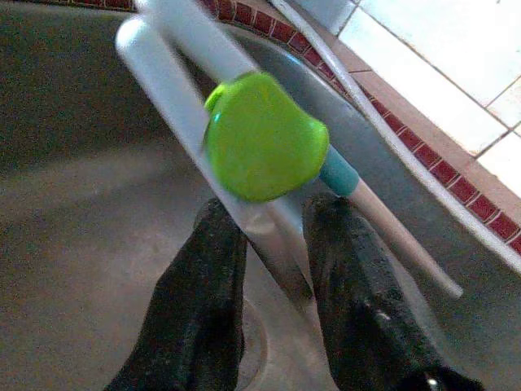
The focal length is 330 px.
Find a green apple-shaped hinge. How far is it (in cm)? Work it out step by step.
Pixel: (265, 135)
Endpoints: (209, 97), (304, 183)
Apparent span = √((304 - 209)² + (183 - 97)²) = 128 px
True span ≈ 2.7 cm
Distance = focal length × true span / apparent span = 330 × 2.7 / 128 = 7.0 cm
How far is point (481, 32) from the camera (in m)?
0.28
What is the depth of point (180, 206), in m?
0.32
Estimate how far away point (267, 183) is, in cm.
6.9
